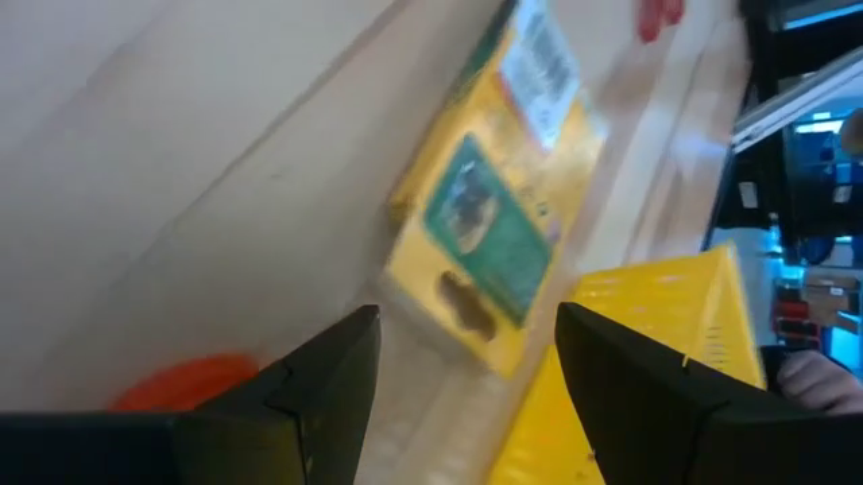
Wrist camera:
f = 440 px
<question>How much reach is still needed along the approach axis to get level with the box near 492,231 in centimeters? Leave out the unit.</question>
<answer>3.3</answer>
<question>Distance and direction, both horizontal and vertical, from the gripper's aim to the box near 492,231 in centimeters?</question>
<answer>right by 0.8 / up by 1.4</answer>
